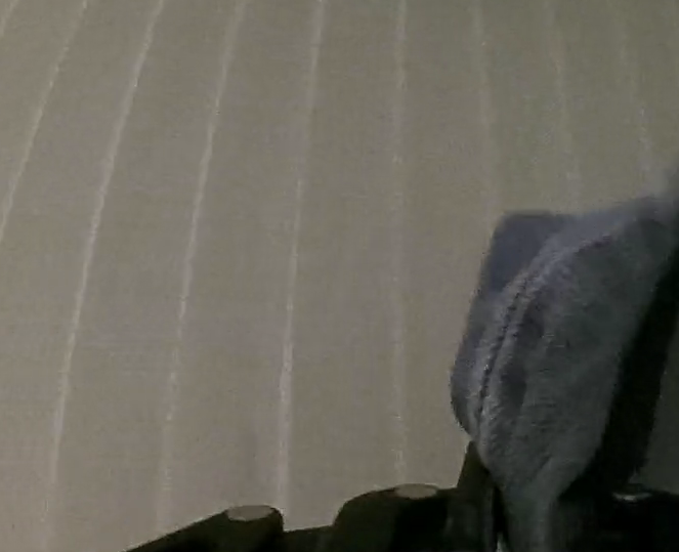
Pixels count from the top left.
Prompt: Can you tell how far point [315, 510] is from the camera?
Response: About 21.1 centimetres.

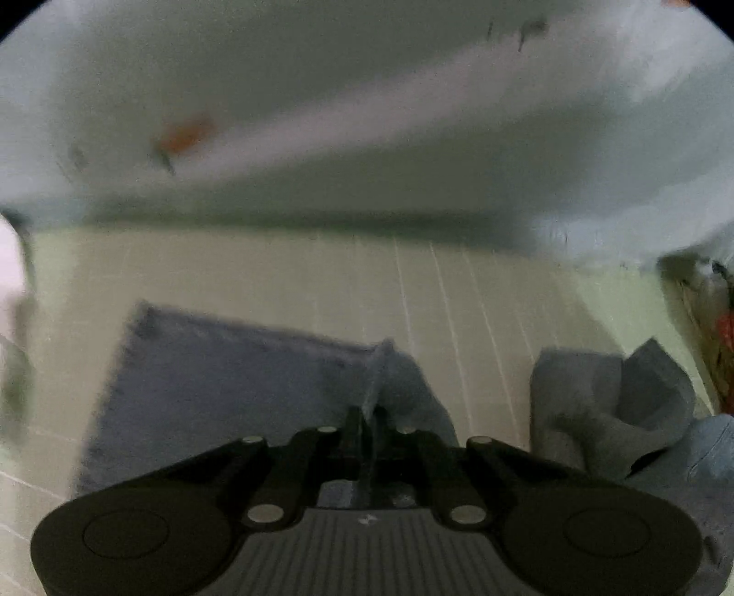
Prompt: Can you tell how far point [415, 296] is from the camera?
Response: About 29.6 centimetres.

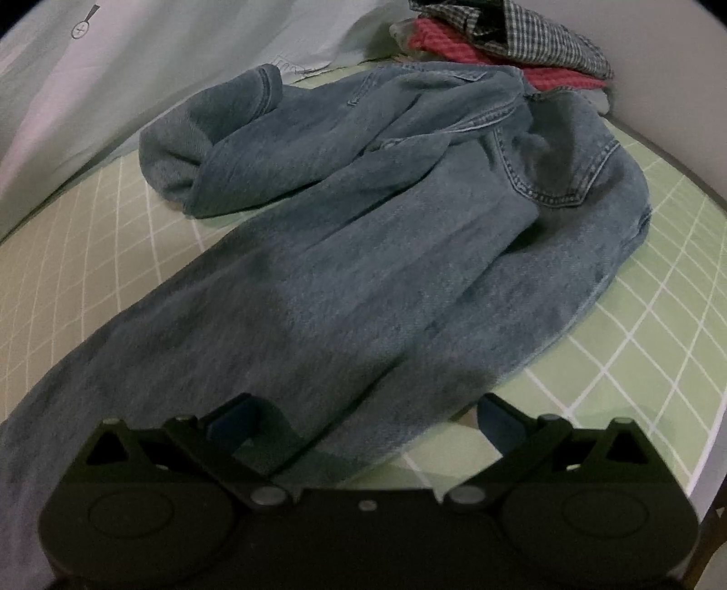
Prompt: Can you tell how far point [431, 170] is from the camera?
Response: About 19.6 centimetres.

